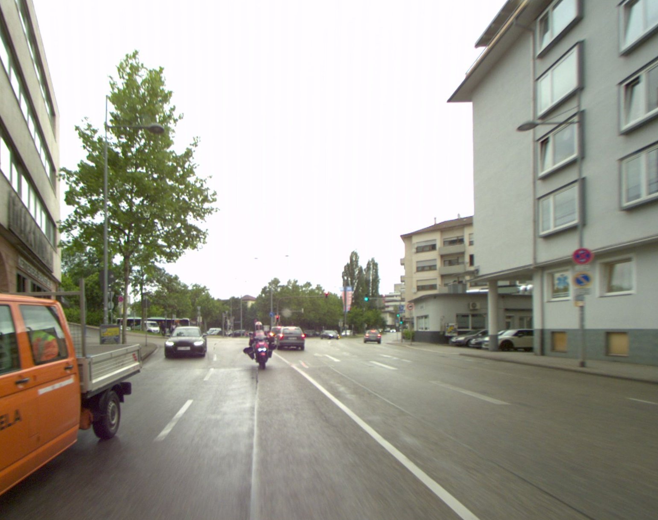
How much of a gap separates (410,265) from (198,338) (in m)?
49.4

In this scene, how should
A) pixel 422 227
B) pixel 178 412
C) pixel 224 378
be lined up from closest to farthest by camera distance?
1. pixel 178 412
2. pixel 224 378
3. pixel 422 227

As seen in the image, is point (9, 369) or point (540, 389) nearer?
point (9, 369)

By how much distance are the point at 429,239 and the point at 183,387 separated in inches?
2208

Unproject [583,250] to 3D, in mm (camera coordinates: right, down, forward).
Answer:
(8608, -122, 15939)

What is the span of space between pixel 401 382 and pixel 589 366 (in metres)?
8.38

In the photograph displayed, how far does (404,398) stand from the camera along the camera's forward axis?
27.1 ft

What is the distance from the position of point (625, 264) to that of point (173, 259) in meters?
19.2

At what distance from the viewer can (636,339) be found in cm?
1578

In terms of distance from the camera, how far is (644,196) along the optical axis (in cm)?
1570

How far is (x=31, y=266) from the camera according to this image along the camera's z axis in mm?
15161

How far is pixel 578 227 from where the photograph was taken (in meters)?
18.6

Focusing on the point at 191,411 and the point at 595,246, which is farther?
the point at 595,246

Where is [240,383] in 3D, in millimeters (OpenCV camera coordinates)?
(-2549, 3497, 10403)

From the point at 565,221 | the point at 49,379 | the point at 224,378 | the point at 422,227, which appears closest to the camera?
the point at 49,379

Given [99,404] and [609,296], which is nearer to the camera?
[99,404]

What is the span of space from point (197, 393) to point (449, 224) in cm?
5613

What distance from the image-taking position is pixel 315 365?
1449cm

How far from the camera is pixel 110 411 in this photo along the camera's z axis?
15.6 feet

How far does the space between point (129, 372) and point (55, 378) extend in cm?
218

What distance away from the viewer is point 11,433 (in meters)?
2.55

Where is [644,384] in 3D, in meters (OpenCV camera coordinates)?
(8.26, 3.50, 11.89)

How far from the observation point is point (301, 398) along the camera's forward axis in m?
8.32
